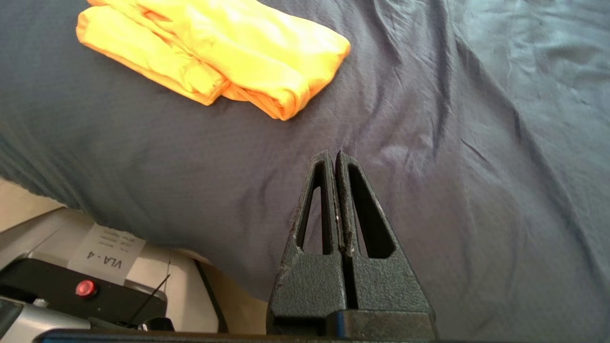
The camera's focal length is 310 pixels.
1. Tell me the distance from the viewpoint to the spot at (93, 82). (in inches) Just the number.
12.3
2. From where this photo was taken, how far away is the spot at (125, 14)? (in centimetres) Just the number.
32.1
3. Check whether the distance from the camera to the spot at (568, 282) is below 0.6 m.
Yes.
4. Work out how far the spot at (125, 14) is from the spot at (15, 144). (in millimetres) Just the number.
193
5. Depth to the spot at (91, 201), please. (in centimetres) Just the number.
38.4
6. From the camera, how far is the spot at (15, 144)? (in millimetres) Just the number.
343
